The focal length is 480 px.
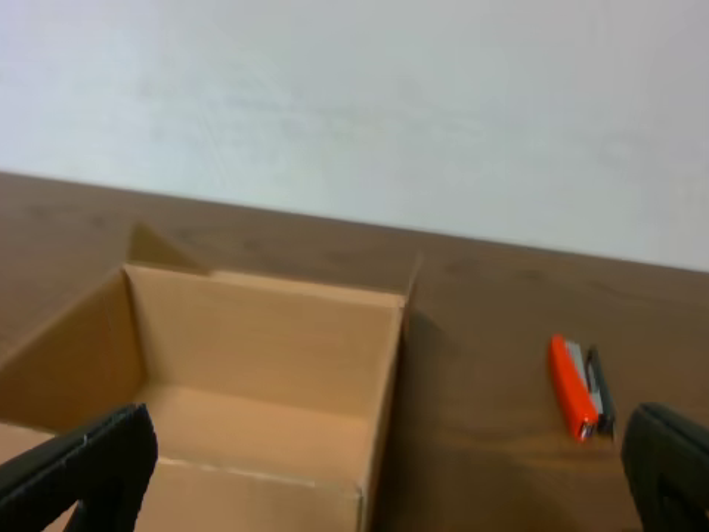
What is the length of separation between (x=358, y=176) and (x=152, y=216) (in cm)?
26.9

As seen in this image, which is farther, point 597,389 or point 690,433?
point 597,389

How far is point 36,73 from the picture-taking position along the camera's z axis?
65.6cm

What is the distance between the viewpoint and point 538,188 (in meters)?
0.576

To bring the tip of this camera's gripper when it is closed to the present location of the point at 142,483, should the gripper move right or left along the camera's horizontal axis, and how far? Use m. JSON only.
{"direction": "left", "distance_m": 0.045}

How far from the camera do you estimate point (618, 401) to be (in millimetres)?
372

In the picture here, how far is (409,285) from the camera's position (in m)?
0.511

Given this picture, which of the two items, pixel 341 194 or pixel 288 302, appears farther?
pixel 341 194

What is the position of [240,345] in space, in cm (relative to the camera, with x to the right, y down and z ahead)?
(-7.9, 5.5, 33.9)

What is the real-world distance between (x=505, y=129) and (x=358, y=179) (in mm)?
191

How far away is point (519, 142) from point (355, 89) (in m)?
0.204

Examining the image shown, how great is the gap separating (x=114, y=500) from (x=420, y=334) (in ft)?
1.207

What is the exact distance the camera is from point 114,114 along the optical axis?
654 mm

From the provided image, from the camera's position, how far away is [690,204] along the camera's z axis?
0.546m

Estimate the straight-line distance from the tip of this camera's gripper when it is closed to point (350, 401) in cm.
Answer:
25.8

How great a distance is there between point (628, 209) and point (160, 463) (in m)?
0.572

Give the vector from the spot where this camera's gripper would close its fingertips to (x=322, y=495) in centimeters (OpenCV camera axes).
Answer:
(-1.8, 5.7, 9.8)

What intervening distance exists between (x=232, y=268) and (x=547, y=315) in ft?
1.094

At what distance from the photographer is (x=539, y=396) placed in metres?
0.374

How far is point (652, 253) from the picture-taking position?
1.912ft

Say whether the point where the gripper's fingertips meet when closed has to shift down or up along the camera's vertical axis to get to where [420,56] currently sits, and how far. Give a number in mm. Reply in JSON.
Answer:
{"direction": "up", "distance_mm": 270}

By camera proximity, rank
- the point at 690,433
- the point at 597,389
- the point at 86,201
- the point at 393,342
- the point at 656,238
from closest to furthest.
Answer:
the point at 690,433
the point at 393,342
the point at 597,389
the point at 656,238
the point at 86,201

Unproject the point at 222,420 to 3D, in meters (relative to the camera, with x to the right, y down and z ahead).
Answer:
(-0.092, 0.109, 0.343)

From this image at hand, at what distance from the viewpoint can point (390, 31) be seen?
0.529 m

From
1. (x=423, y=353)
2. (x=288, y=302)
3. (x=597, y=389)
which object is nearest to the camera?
(x=288, y=302)

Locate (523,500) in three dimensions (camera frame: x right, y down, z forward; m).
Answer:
(0.106, 0.147, 0.294)

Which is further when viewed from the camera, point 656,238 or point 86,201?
point 86,201
